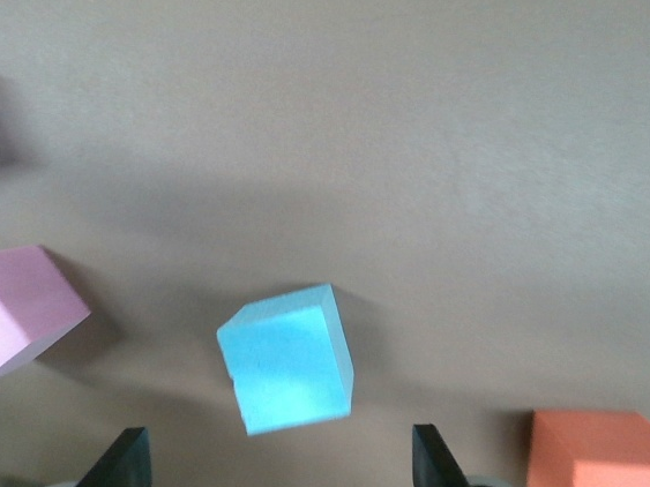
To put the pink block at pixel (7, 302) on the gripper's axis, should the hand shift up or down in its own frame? Move up.
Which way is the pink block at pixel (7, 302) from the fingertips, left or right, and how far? Looks like 6.5 inches to the left.
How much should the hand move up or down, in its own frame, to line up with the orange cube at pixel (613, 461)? You'd move 1.8 inches down.
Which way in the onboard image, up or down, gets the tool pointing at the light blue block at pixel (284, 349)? Should be up.
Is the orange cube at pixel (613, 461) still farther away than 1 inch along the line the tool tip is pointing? yes
